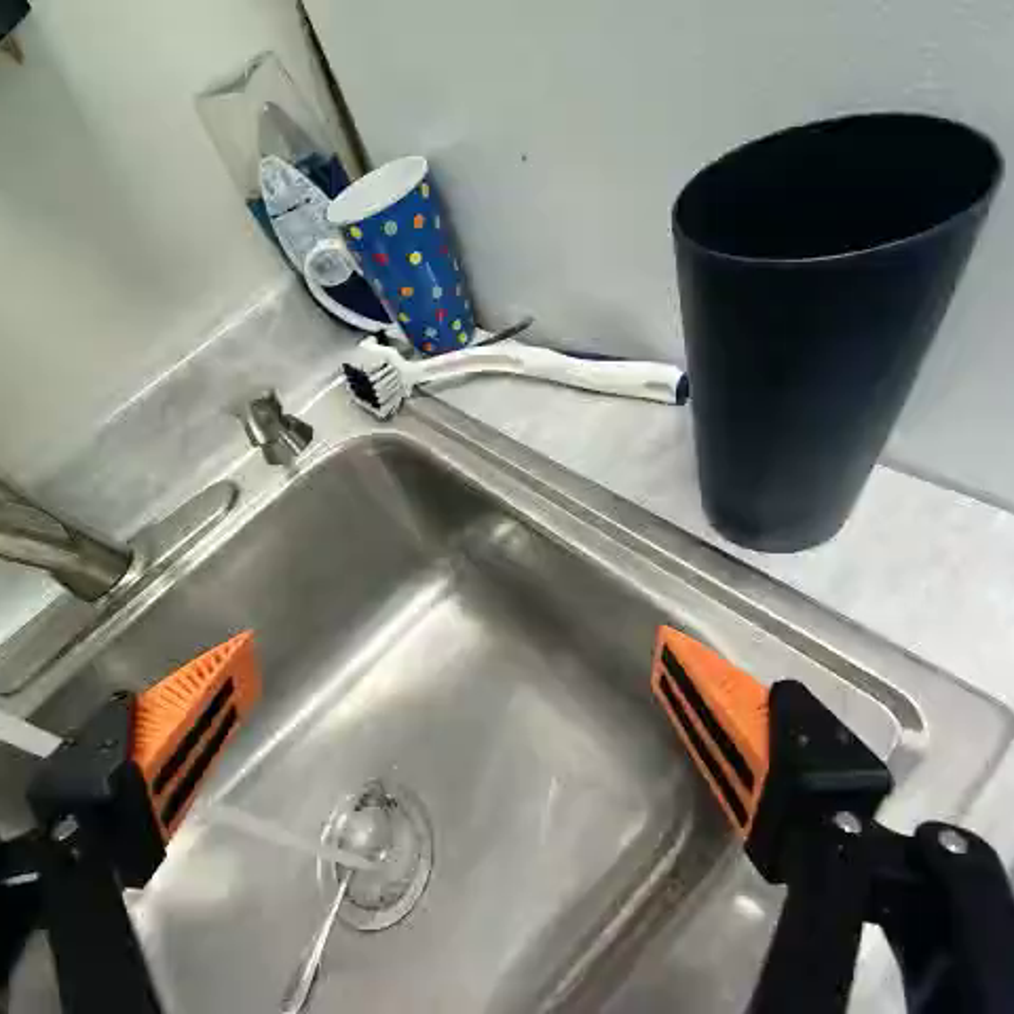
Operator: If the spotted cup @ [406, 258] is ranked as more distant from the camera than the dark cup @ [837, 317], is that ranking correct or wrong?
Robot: Correct.
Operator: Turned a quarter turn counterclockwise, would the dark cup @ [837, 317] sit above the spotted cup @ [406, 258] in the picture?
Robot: Yes.
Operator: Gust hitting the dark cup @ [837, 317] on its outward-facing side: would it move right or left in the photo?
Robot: Left.
